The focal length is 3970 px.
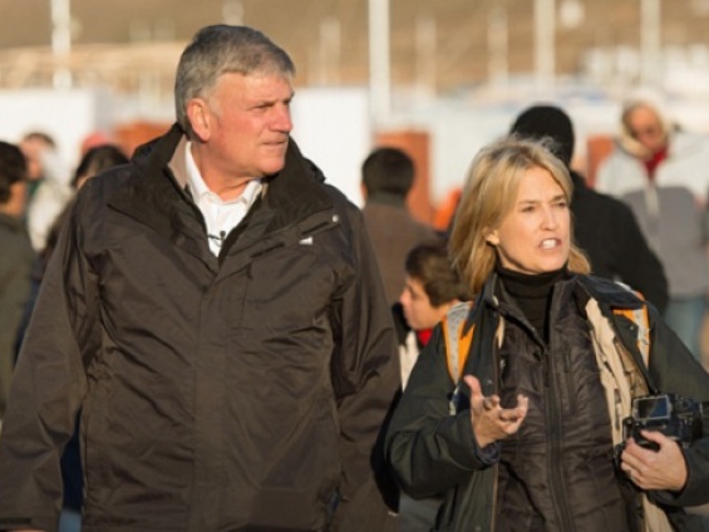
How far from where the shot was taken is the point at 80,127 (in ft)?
134

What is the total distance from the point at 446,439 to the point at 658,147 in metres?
12.2

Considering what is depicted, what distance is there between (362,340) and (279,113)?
56 centimetres

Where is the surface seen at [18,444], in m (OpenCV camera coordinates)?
(-0.73, 0.39, 8.62)

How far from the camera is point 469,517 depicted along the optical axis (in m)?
8.17

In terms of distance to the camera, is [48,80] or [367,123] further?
[48,80]

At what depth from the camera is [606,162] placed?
20.4 meters

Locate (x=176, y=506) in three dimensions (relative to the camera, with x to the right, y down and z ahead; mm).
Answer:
(-379, 511, 8458)

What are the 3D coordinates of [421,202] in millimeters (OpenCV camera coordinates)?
(749, -714, 44760)

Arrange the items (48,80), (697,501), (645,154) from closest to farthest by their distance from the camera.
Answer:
(697,501), (645,154), (48,80)

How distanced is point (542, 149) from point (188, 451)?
1022 millimetres

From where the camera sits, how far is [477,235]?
8787mm

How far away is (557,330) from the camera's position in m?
8.23

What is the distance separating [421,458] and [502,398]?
0.21 m

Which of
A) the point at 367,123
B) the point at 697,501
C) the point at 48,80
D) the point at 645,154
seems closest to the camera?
the point at 697,501

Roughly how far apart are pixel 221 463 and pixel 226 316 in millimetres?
313

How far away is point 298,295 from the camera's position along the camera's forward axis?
8582mm

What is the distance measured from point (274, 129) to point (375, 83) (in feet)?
199

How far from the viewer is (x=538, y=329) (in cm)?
838

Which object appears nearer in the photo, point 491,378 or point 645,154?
point 491,378

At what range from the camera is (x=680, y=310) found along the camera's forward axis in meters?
20.6

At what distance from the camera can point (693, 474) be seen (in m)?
8.03

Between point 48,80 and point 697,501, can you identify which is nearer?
point 697,501
